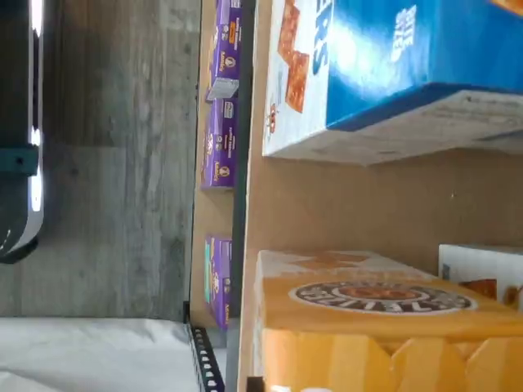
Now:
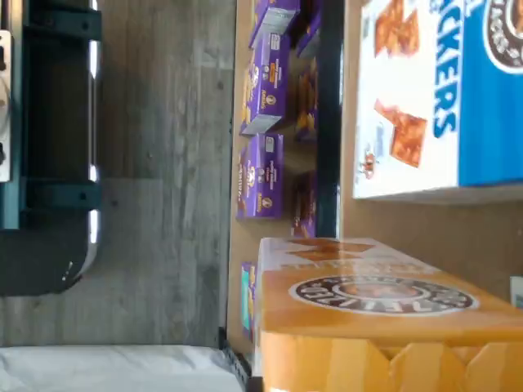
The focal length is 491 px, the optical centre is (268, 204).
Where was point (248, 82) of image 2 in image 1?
[211, 45]
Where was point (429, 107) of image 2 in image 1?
[311, 39]
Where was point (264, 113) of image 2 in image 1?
[223, 76]
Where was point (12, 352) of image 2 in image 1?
out of view
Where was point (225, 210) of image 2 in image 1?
[192, 181]
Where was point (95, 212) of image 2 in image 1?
[37, 178]
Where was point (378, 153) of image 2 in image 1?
[278, 102]
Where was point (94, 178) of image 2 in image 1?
[37, 142]
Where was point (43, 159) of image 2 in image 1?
out of view
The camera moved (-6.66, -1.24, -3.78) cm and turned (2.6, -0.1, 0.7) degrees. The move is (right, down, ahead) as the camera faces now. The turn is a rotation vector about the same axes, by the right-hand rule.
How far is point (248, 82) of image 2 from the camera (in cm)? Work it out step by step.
Match in image 1: (211, 45)
Lens distortion: small
Without the rotation = (211, 45) rotated by (-2.6, 0.1, -0.7) degrees = (211, 70)
Disparity in x = 211 - 248 = -37 px
Pixels from centre = 211 - 268 = -57 px
Depth = (focal length * move right - pixels from centre * move ahead) / disparity = (491 * (-6.66) - (-57) * (-3.78)) / (-37) = (-3270.06 - 215.46) / (-37) = -3485.52 / (-37) = 94.2 cm
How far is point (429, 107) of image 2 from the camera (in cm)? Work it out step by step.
Match in image 1: (311, 39)
Lens distortion: small
Without the rotation = (311, 39) rotated by (-2.6, 0.1, -0.7) degrees = (309, 63)
Disparity in x = 309 - 429 = -120 px
Pixels from centre = 309 - 268 = 41 px
Depth = (focal length * move right - pixels from centre * move ahead) / disparity = (491 * (-6.66) - 41 * (-3.78)) / (-120) = (-3270.06 - (-154.98)) / (-120) = -3115.08 / (-120) = 26.0 cm
